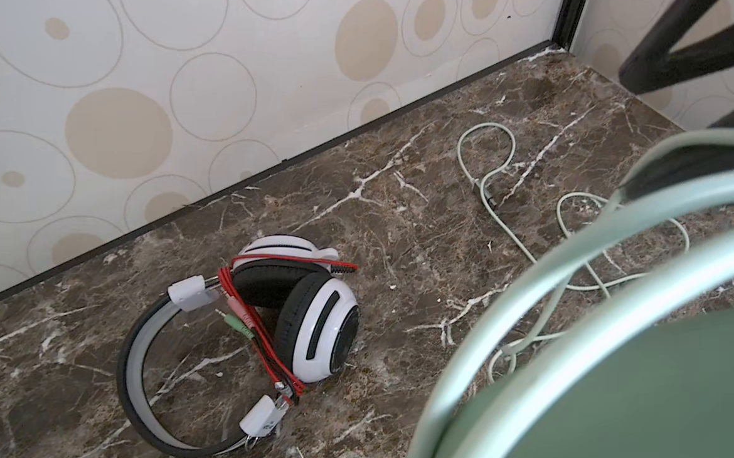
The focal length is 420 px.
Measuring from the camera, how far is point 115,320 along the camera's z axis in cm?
49.4

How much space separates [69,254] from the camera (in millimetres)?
572

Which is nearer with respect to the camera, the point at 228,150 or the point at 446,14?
the point at 228,150

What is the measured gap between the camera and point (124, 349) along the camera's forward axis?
412 mm

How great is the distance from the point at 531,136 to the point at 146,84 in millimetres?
509

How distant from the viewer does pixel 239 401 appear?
0.427m

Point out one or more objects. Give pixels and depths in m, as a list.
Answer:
- white-and-black over-ear headphones (318, 327): 0.370 m
- patterned wall (76, 41): 0.462 m
- broad padded headband (137, 385): 0.417 m

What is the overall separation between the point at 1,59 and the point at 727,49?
55.0 cm

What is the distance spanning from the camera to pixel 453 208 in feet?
1.855

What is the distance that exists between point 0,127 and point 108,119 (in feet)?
0.294

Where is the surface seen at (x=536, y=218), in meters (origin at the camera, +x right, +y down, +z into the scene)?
(0.228, -0.011, 0.547)

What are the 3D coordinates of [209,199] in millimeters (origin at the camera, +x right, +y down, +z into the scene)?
(-211, -33, 613)

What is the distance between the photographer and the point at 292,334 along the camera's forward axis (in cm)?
36.8

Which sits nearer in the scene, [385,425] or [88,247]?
[385,425]

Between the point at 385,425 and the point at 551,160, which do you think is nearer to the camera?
the point at 385,425

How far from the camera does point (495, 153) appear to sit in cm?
62.6

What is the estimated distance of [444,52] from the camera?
72.5cm

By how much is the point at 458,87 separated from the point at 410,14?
148mm
